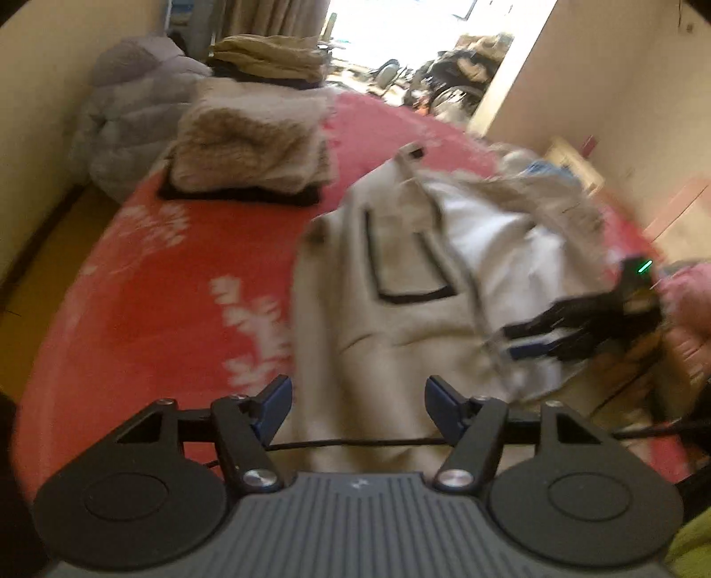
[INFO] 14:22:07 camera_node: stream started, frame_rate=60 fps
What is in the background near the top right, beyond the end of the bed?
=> A wheel, perhaps a wheelchair's
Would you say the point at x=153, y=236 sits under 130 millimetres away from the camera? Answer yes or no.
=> No.
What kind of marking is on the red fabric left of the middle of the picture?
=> It has a pale, leafy plant-like print.
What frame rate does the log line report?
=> 60 fps
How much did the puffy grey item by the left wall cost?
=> Can't tell from the photo
